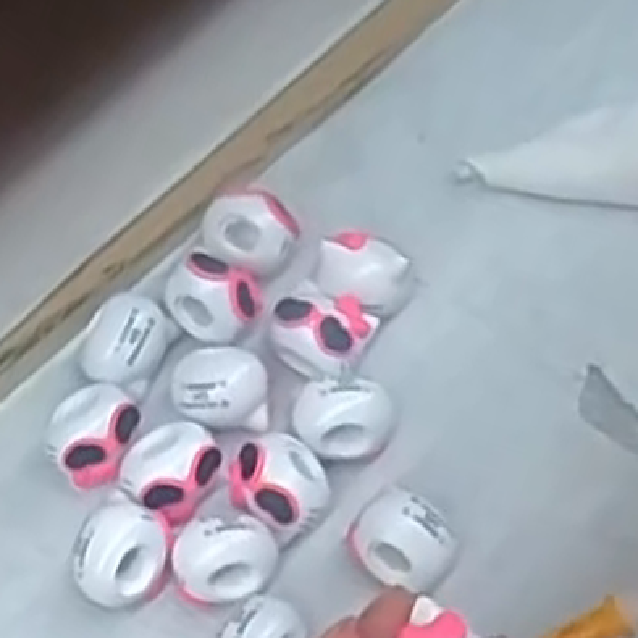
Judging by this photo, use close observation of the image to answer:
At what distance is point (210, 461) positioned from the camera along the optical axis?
31.8 cm

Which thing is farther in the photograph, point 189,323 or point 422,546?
point 189,323

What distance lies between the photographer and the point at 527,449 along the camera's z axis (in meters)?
0.338

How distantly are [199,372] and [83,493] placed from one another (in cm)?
4.4

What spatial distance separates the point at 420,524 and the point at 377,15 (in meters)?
0.157

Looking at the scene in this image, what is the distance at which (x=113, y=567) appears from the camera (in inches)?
11.99

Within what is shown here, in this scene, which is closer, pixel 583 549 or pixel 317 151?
pixel 583 549

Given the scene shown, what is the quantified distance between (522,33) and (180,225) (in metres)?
0.120

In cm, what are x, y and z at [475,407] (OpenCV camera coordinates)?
(4.1, 2.4, 34.2)

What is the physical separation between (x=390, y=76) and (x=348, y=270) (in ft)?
0.234

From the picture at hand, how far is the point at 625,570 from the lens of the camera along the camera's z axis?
324 millimetres

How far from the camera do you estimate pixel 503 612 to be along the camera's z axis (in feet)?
1.052

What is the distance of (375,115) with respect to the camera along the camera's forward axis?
0.379m

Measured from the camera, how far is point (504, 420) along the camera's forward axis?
342 mm

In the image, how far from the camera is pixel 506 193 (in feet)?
1.211

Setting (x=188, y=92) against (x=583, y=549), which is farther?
(x=188, y=92)

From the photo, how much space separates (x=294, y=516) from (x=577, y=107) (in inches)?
5.88

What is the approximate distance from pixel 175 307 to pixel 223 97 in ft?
0.228

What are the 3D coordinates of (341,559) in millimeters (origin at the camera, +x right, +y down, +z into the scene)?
(6, 61, 324)

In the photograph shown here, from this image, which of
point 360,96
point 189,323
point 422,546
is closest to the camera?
point 422,546

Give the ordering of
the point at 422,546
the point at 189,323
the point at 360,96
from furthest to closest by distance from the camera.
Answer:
the point at 360,96 > the point at 189,323 > the point at 422,546

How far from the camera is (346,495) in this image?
0.331m

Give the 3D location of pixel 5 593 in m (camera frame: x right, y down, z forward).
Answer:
(-0.079, 0.069, 0.319)
